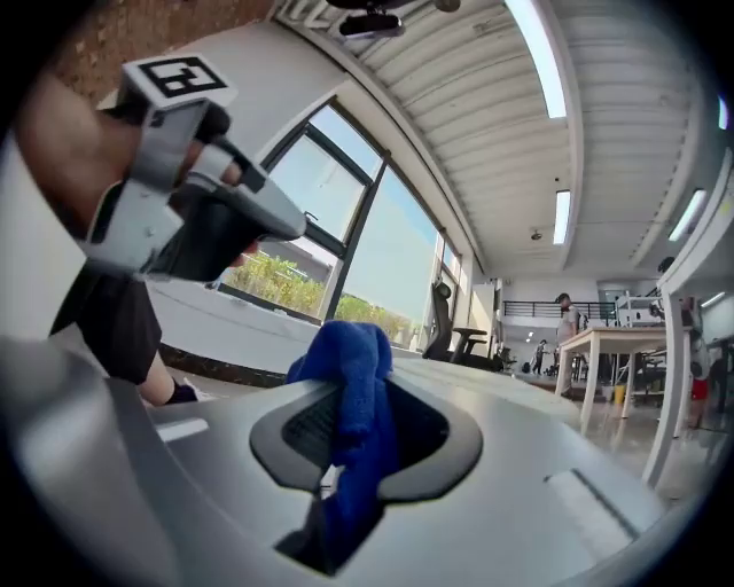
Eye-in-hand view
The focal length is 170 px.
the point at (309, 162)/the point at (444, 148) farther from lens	point at (444, 148)
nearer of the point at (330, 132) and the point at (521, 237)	point at (330, 132)
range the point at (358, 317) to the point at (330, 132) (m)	1.87
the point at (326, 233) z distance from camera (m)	1.31
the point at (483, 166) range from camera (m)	1.81
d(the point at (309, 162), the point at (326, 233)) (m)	0.66
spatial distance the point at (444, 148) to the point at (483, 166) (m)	0.59
